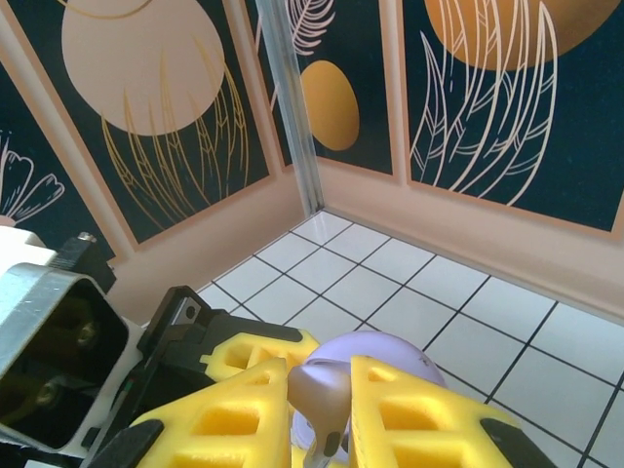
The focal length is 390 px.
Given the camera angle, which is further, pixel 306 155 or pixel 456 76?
pixel 306 155

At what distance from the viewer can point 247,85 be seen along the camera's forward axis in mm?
748

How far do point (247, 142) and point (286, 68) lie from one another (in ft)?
0.55

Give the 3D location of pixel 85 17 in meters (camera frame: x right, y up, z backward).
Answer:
(-0.326, 0.318, -0.549)

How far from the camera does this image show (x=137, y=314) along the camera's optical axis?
0.74 m

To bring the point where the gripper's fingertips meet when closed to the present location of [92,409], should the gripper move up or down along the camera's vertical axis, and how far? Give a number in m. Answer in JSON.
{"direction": "down", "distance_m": 0.025}

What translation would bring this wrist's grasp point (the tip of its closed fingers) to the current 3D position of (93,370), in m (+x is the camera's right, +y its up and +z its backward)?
(-0.071, -0.007, -0.027)

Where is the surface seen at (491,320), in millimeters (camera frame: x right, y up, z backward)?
(259, -118, -550)

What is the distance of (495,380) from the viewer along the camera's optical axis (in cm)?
47.5

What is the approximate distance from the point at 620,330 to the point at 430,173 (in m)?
0.35

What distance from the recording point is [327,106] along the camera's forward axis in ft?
2.52

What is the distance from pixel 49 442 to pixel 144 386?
0.04 m

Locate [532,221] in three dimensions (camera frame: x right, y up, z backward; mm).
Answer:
(325, 24, -563)

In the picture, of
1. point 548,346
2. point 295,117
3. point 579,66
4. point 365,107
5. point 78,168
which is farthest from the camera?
point 295,117

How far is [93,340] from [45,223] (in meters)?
0.59

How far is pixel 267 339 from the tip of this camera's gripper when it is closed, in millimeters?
62

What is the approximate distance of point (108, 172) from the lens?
0.63m

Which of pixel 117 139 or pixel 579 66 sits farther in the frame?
pixel 117 139

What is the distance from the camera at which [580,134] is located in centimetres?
45.9

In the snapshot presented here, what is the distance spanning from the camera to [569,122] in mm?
462

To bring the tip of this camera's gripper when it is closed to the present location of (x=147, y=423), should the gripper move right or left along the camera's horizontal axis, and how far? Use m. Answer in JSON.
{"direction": "left", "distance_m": 0.029}

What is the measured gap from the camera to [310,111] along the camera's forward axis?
0.81 meters

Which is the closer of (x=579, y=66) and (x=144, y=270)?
(x=579, y=66)

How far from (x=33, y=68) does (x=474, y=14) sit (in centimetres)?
59.5

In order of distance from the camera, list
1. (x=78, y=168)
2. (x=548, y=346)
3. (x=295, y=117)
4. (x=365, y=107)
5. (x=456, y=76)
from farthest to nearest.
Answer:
(x=295, y=117) > (x=365, y=107) > (x=78, y=168) > (x=456, y=76) > (x=548, y=346)

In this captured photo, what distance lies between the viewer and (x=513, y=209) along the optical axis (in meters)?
0.58

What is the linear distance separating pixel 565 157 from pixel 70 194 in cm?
71.6
